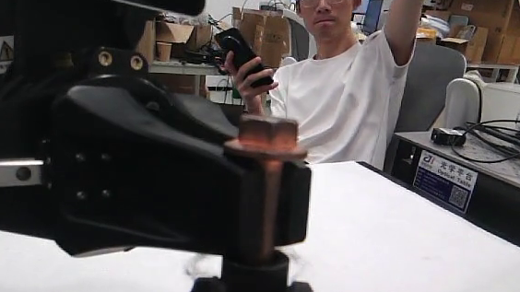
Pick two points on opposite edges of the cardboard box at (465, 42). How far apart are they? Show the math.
Real size ≈ 21.6 cm
Endpoints: (446, 38), (485, 46)
Size in pixels = √((485 - 446)² + (46 - 38)²) = 40 px
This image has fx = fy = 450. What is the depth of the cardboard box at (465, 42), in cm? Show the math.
Depth = focal length · real size / size in pixels = 450 · 21.6 / 40 = 243.0 cm
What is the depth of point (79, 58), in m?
0.161
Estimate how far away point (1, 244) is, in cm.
47.5
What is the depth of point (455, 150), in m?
0.721
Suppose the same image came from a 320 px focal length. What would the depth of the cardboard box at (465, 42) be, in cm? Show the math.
Depth = focal length · real size / size in pixels = 320 · 21.6 / 40 = 172.8 cm
